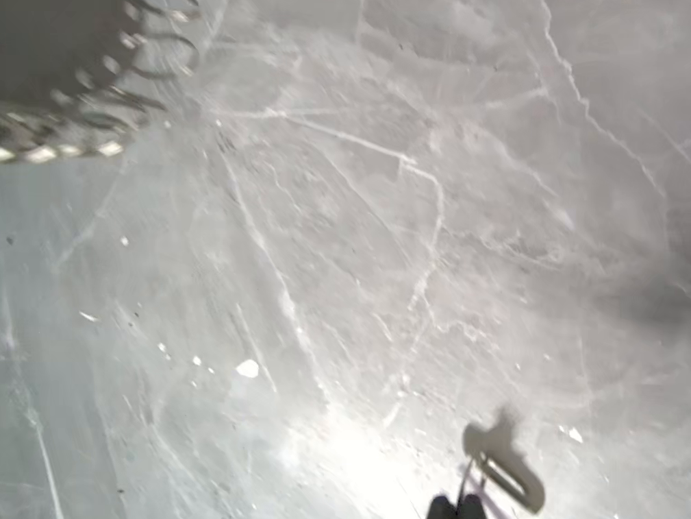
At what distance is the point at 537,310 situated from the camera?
0.651 feet

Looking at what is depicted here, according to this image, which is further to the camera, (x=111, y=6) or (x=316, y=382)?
(x=111, y=6)

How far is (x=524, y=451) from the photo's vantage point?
0.197 m

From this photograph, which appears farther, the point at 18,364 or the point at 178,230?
the point at 18,364

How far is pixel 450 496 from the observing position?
0.213 metres

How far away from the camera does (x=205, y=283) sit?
11.67 inches

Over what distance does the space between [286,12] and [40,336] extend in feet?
0.840

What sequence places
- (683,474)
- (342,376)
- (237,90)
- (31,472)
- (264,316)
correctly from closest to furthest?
1. (683,474)
2. (342,376)
3. (264,316)
4. (237,90)
5. (31,472)

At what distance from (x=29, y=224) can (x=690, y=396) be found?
416 mm

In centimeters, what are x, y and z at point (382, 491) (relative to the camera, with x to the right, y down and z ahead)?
(2.1, 10.8, 23.1)

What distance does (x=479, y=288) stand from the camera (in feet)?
0.699

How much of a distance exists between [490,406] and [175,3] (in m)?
0.303

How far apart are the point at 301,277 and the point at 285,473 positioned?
0.321ft

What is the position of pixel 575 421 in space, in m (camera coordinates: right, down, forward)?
(0.102, 0.067, 0.187)

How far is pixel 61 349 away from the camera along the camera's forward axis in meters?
0.350

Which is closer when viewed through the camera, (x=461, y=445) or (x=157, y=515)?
(x=461, y=445)

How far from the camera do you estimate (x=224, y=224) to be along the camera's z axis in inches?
11.55

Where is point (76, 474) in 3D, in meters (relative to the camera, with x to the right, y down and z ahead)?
(-0.159, 0.124, 0.334)

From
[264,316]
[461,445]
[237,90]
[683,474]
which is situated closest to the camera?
[683,474]

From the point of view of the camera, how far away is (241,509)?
0.890 ft

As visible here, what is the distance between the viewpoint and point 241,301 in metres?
0.283

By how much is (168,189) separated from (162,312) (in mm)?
71

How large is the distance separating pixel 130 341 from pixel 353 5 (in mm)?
231
